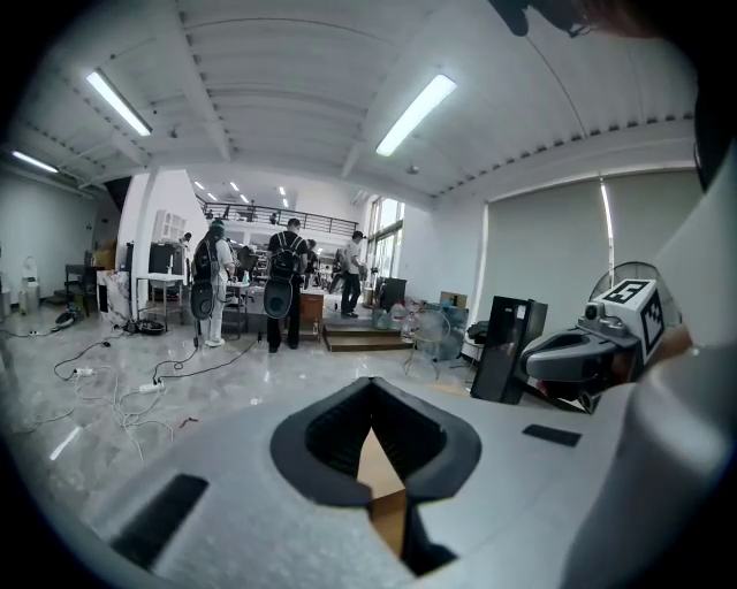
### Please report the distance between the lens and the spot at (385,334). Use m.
~2.96 m

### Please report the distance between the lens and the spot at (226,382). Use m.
~1.21 m

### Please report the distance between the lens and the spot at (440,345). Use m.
~2.33 m

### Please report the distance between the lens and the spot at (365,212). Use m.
~5.26 m

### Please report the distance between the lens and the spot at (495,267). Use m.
~2.28 m

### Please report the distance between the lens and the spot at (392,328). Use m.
~3.16 m

